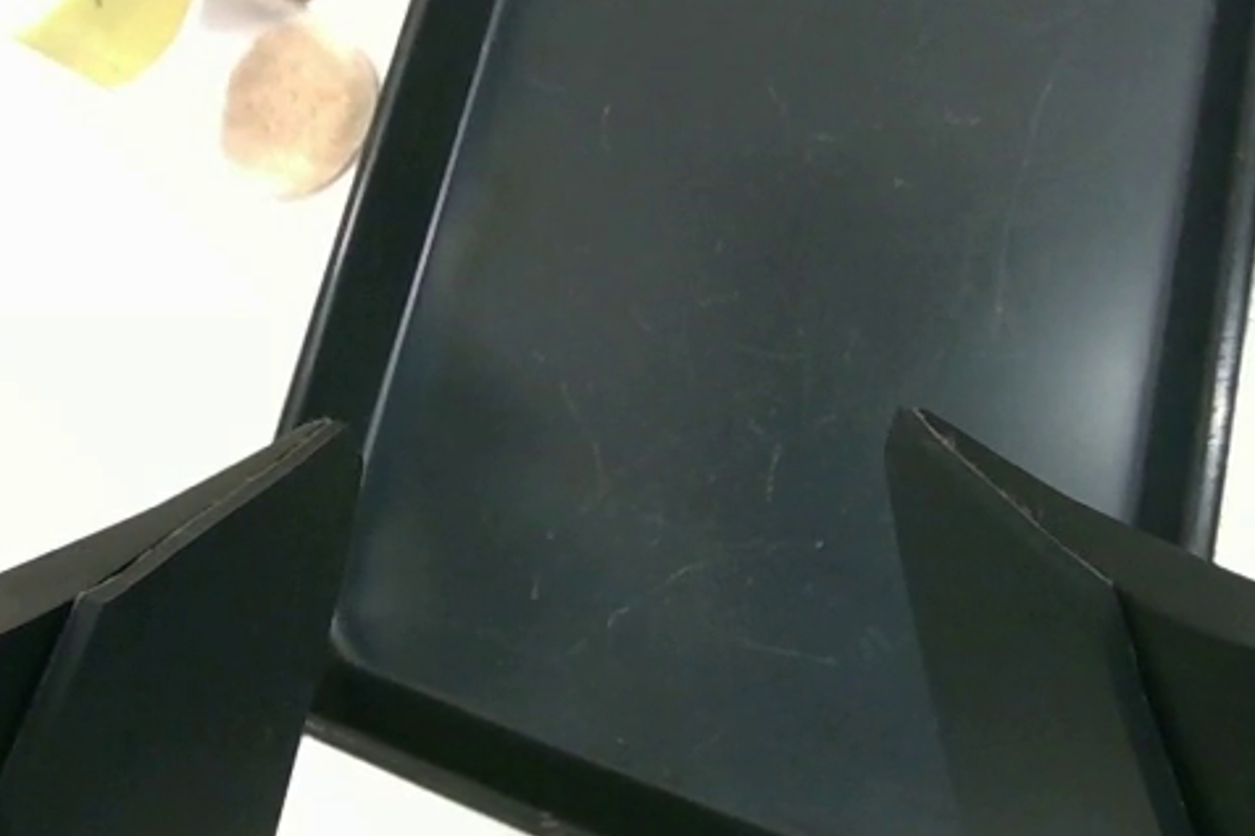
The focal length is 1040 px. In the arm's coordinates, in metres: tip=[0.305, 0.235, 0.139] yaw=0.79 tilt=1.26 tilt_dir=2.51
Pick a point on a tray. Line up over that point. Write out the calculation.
Tray: at (835, 74)
Going straight down, the gripper lands at: (844, 539)
Gap right in the picture: about 0.009 m
Gap up in the picture: about 0.124 m
Picture right, in the arm's axes = (cos(yaw), sin(yaw)) = (cos(0.79), sin(0.79)) = (0.704, 0.710)
Picture up, in the arm's axes = (-sin(yaw), cos(yaw)) = (-0.710, 0.704)
Move = gap right * picture right + gap up * picture up = 0.009 * (0.704, 0.710) + 0.124 * (-0.710, 0.704) = (-0.082, 0.094) m
Target = tip + move = (0.305, 0.235) + (-0.082, 0.094) = (0.223, 0.329) m
Length of the move = sqrt((-0.082)^2 + 0.094^2) = 0.125 m
Lined up before moving (within 0.02 m)? 0.125 >= 0.02, so no
